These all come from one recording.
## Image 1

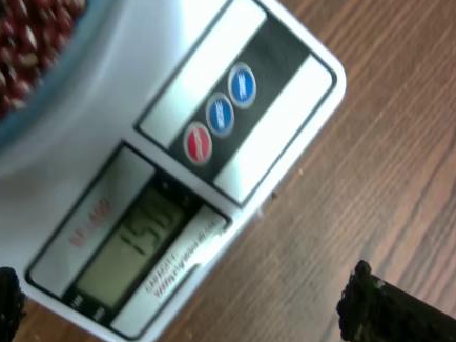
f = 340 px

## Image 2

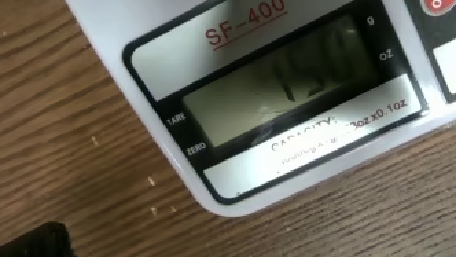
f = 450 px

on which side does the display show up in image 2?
Right
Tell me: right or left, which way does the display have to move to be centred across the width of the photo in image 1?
Right
